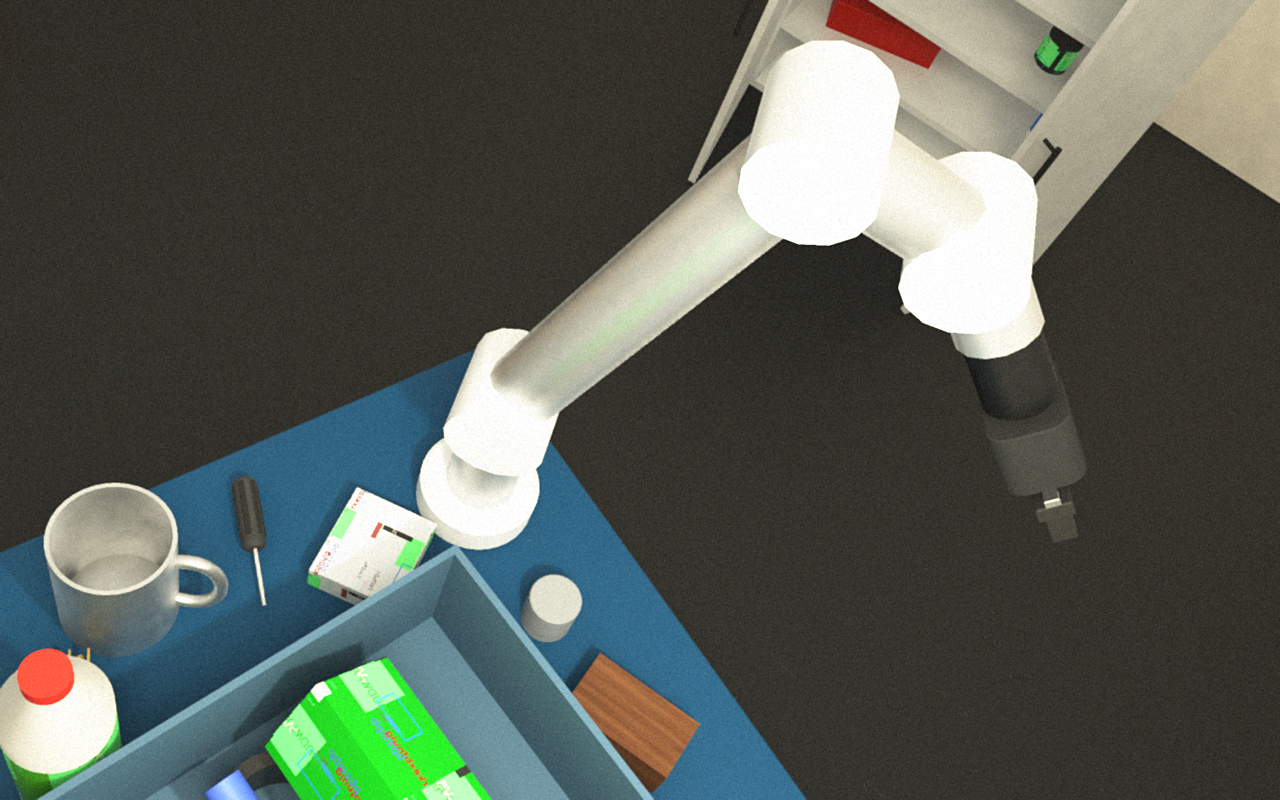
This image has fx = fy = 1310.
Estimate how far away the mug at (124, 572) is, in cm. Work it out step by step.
Actual size ≈ 12.8 cm
Endpoints: (74, 495), (165, 634)
Apparent size = sqrt((165 - 74)^2 + (634 - 495)^2) = 166 px
Distance from the camera = focal length * actual size / apparent size = 1310 * 12.8 / 166 = 101.0 cm
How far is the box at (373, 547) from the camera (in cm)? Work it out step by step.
Actual size ≈ 8.7 cm
Endpoints: (347, 600), (395, 505)
Apparent size = sqrt((395 - 347)^2 + (600 - 505)^2) = 106 px
Distance from the camera = focal length * actual size / apparent size = 1310 * 8.7 / 106 = 107.5 cm
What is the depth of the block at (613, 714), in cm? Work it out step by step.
Actual size ≈ 9.5 cm
Endpoints: (576, 688), (677, 760)
Apparent size = sqrt((677 - 576)^2 + (760 - 688)^2) = 124 px
Distance from the camera = focal length * actual size / apparent size = 1310 * 9.5 / 124 = 100.4 cm
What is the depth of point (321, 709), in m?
0.862
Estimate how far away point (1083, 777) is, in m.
2.037
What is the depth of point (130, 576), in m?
1.010
